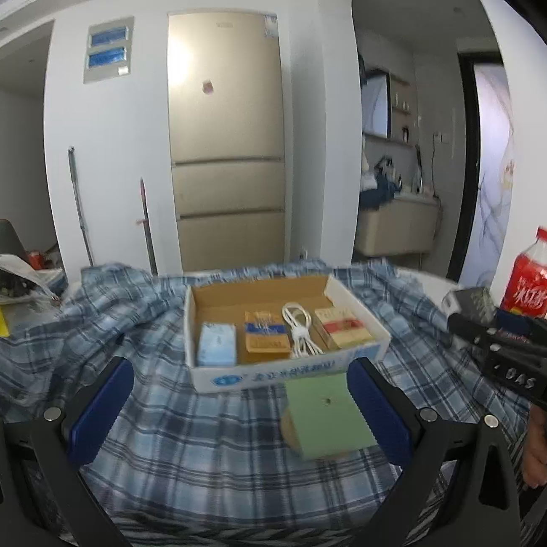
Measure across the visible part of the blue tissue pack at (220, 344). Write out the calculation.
True span ≈ 4.4 cm
Edges: (198, 344), (235, 344)
Apparent span = 235 - 198 = 37 px
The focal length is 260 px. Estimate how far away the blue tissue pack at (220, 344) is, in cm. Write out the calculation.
Distance = focal length · true span / apparent span = 260 · 4.4 / 37 = 30.9 cm
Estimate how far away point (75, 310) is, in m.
0.348
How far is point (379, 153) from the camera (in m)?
1.632
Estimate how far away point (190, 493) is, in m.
0.159
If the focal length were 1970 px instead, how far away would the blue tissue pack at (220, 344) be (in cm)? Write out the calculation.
Distance = focal length · true span / apparent span = 1970 · 4.4 / 37 = 234.3 cm
